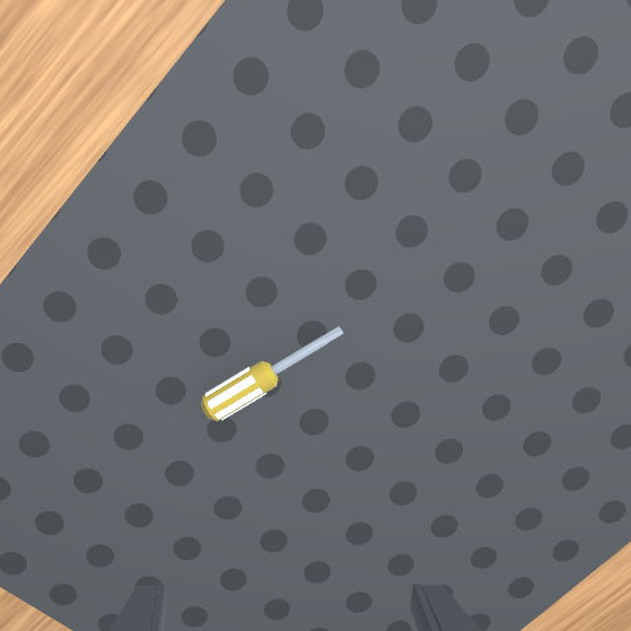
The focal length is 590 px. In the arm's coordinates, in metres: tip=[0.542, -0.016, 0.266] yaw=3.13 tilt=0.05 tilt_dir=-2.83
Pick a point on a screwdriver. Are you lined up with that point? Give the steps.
Screwdriver: at (254, 381)
Where the gripper would land: (244, 351)
Offset right in the picture ≈ 0.004 m
Offset up in the picture ≈ -0.011 m
Picture right, in the arm's axes = (cos(yaw), sin(yaw)) = (cos(3.13), sin(3.13)) = (-1.000, 0.012)
Picture up, in the arm's axes = (-sin(yaw), cos(yaw)) = (-0.012, -1.000)
Move = offset right × picture right + offset up × picture up = 0.004 × (-1.000, 0.012) + (-0.011) × (-0.012, -1.000) = (-0.004, 0.011) m
New position = tip + move = (0.542, -0.016) + (-0.004, 0.011) = (0.538, -0.005) m
Length of the move = √((-0.004)² + 0.011²) = 0.012 m
Lined up (within 0.02 m)? 0.012 < 0.02, so yes
